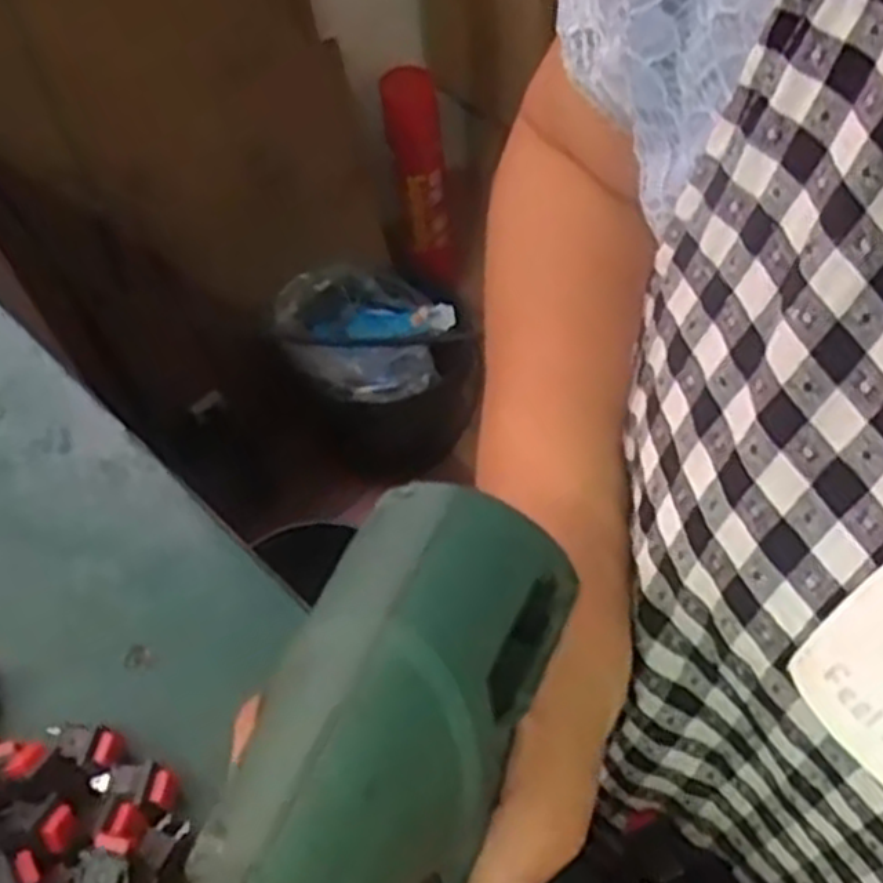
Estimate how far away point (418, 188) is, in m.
1.132
